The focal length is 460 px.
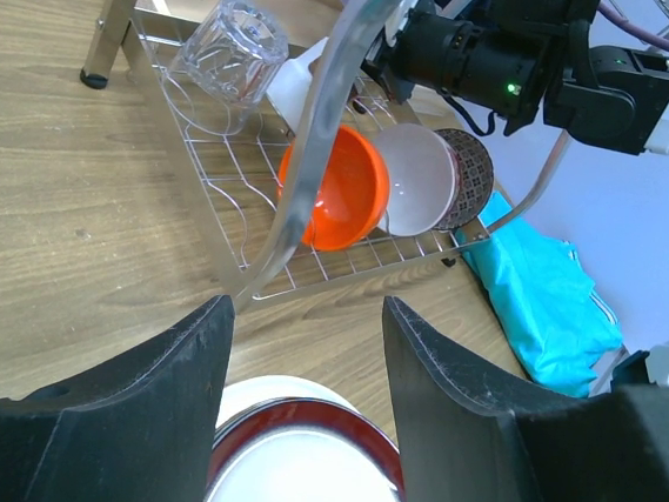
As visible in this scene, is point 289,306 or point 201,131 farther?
point 201,131

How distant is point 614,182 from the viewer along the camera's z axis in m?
0.780

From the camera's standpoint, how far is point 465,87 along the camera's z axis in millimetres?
371

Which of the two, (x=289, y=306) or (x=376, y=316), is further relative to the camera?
(x=376, y=316)

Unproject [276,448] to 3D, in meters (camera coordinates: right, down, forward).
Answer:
(-0.039, 0.134, 0.312)

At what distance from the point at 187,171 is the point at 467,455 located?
0.383 metres

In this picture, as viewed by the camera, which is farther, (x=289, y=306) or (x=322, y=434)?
(x=289, y=306)

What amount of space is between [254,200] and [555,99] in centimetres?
28.3

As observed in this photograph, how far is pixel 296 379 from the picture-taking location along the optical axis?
37.0 cm

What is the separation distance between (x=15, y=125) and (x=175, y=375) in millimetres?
364

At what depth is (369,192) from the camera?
39.9 centimetres

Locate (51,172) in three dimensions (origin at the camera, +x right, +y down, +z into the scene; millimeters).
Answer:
(-222, -62, 353)

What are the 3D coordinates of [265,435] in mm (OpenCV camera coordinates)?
(-47, 124, 309)

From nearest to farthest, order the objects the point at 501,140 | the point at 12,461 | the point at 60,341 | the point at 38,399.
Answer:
the point at 12,461
the point at 38,399
the point at 60,341
the point at 501,140

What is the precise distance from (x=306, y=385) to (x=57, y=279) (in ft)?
0.657

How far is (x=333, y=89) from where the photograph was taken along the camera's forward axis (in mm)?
230

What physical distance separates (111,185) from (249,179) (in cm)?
14.2

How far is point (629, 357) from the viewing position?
532 mm

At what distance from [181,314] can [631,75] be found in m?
0.371

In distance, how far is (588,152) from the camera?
0.797 m

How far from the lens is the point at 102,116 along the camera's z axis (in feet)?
1.337

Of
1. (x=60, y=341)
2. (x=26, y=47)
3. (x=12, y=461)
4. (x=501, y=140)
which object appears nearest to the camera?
(x=12, y=461)

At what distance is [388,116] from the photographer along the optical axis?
726mm
